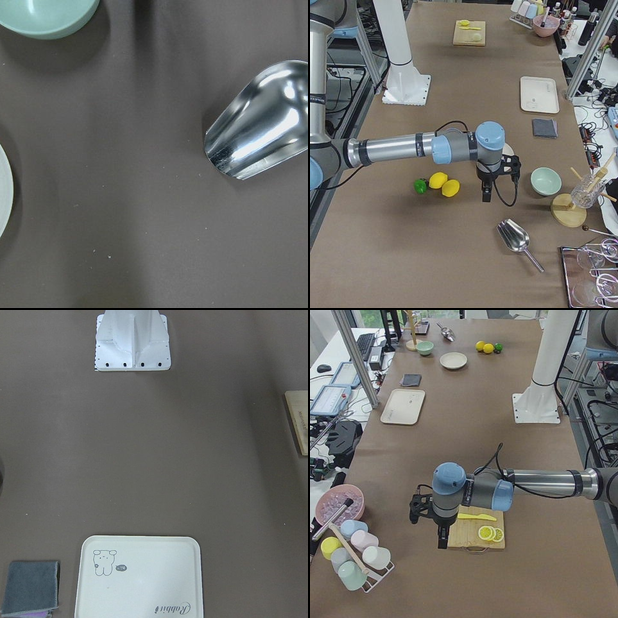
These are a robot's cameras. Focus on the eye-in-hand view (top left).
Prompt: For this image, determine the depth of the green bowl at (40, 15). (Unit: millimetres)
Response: 358 millimetres

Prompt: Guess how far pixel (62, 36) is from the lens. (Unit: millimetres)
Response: 336 millimetres

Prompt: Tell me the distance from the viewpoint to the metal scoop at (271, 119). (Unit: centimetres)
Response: 32.9 centimetres

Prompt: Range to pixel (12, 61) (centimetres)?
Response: 36.1 centimetres

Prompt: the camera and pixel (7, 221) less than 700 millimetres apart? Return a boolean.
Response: True

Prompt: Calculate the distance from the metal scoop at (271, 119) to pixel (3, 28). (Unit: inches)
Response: 13.2 inches

